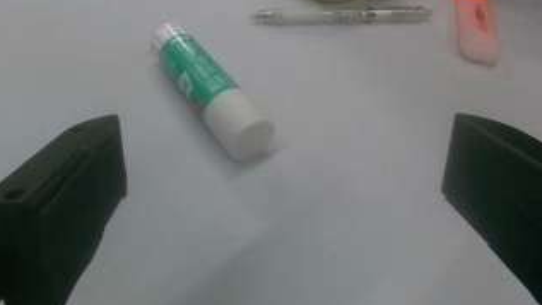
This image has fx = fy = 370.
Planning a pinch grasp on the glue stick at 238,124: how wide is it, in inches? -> 0.9 in
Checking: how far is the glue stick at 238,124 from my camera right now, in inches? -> 6.8 in
